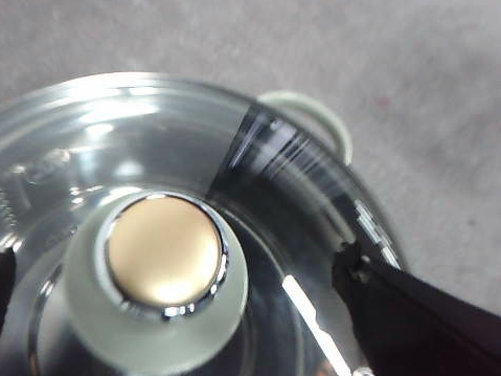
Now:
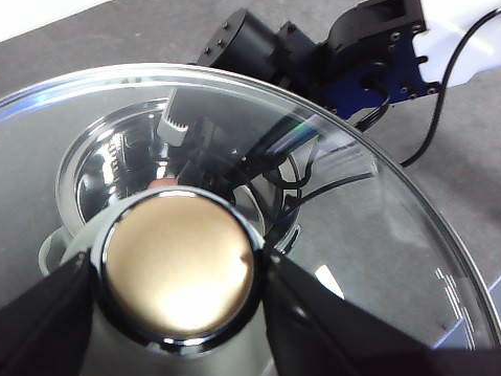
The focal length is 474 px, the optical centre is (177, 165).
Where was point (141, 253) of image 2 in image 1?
moved
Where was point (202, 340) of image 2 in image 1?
moved
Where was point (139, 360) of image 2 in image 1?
moved
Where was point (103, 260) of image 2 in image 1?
moved
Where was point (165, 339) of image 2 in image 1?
moved
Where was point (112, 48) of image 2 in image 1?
out of view
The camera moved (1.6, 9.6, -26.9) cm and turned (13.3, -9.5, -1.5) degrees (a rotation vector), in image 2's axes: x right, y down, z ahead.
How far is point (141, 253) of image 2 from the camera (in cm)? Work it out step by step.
Match in image 1: it moved, so can't triangulate
Estimated depth ≈ 11.2 cm
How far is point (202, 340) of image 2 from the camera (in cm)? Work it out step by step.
Match in image 1: it moved, so can't triangulate
Estimated depth ≈ 10.5 cm
